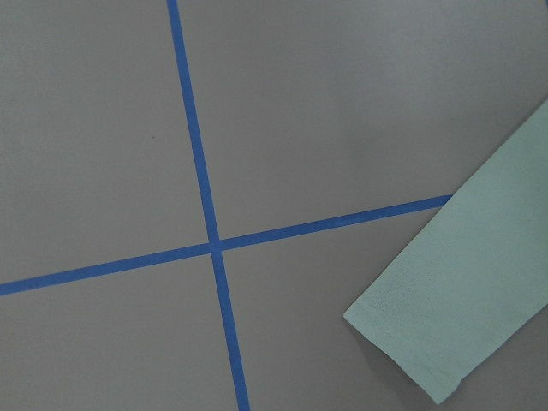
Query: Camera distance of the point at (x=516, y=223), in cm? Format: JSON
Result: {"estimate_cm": 38.9}
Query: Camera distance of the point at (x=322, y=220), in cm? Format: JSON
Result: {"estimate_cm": 37.9}
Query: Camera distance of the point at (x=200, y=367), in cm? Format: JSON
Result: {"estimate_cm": 35.2}
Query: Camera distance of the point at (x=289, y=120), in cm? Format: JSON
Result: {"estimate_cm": 39.1}
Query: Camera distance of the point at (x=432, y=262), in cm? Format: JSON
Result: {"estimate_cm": 37.8}
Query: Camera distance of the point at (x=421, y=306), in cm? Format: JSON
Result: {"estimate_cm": 37.1}
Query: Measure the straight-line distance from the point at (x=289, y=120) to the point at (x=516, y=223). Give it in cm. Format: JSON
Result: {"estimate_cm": 24.4}
